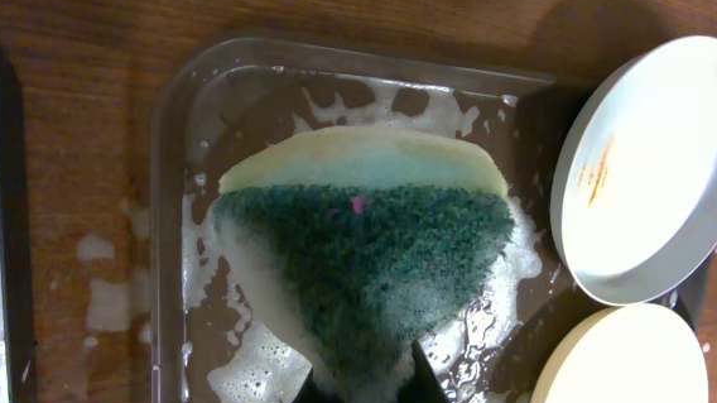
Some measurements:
the spot at (157,206) range from camera (metres) ... 0.18
the spot at (154,115) → the spot at (153,85) length (metres) ... 0.02
3D distance between the spot at (157,206) and the spot at (388,46) (metres) ... 0.14
the spot at (153,85) or the spot at (596,4) farther away ... spot at (596,4)
measured distance the spot at (588,360) to the spot at (710,133) (metres) ... 0.20
larger camera distance the spot at (154,115) or the spot at (388,46) ... spot at (388,46)
the spot at (710,133) camera distance (metres) ... 0.30
the spot at (588,360) camera distance (metres) ... 0.32
